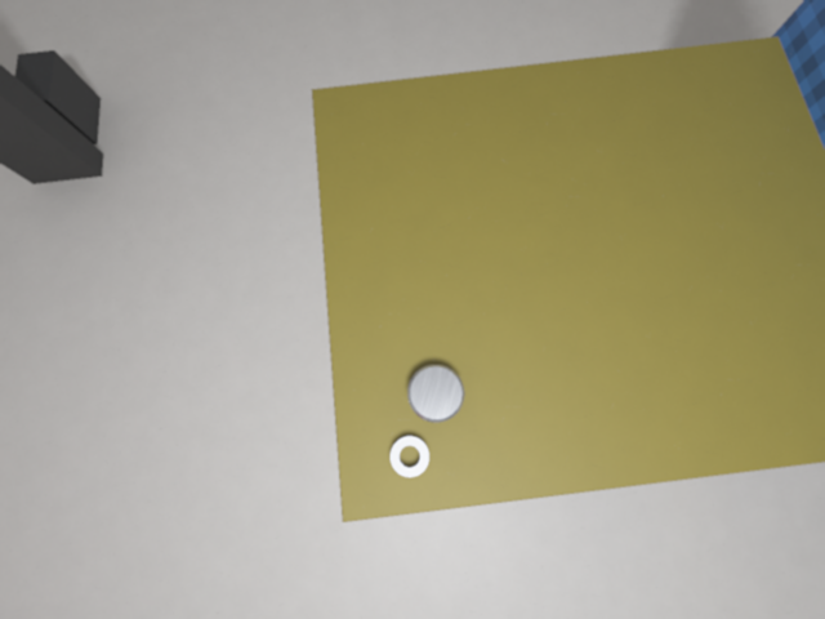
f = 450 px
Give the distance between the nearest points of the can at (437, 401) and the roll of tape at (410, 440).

2.9 centimetres

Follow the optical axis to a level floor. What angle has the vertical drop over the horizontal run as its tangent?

75 deg

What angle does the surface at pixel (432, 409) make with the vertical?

90 deg

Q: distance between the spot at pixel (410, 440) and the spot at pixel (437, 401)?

7.0 centimetres

